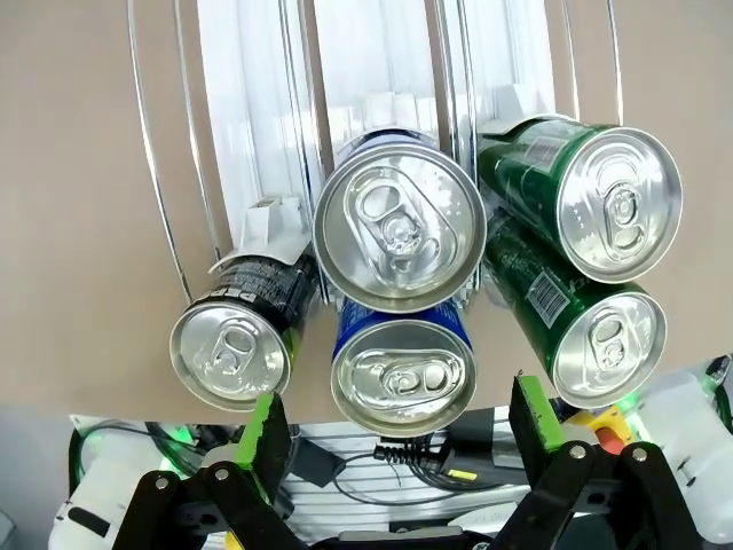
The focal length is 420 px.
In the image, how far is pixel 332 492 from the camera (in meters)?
0.57

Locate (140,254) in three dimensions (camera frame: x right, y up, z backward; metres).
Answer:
(-0.167, 0.019, -0.277)

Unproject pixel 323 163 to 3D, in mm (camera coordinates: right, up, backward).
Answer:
(-25, 70, -243)

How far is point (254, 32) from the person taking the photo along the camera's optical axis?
21.1cm

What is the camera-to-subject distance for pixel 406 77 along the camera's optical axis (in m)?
0.22

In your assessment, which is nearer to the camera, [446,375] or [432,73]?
[446,375]

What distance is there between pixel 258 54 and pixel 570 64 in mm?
194

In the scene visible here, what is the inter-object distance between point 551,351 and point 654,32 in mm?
248

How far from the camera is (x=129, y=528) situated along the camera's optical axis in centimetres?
7.4

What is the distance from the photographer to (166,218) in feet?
0.87

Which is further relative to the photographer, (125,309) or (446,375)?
(125,309)

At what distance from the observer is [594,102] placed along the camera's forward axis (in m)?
0.23

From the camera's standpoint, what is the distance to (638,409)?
1.556 ft

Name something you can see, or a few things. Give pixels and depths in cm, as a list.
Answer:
- blue cans [403,377]: 13.8 cm

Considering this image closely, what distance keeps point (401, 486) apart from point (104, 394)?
0.42 m

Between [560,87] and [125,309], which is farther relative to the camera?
[125,309]

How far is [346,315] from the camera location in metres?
0.16
